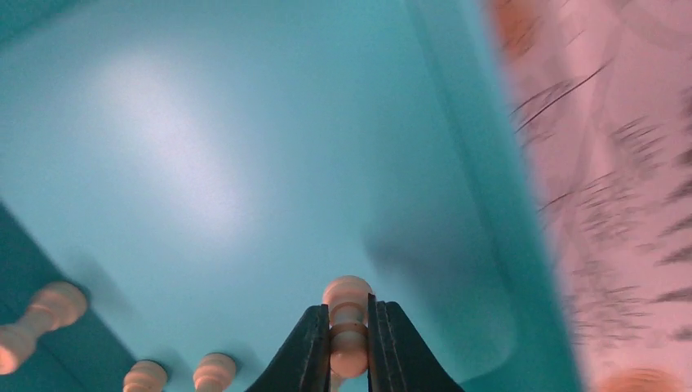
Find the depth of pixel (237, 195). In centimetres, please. Maybe 12.2 cm.
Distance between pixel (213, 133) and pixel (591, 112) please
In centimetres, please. 12.3 cm
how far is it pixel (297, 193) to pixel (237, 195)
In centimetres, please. About 2.1 cm apart.
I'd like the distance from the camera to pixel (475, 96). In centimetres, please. 11.1 cm from the camera.
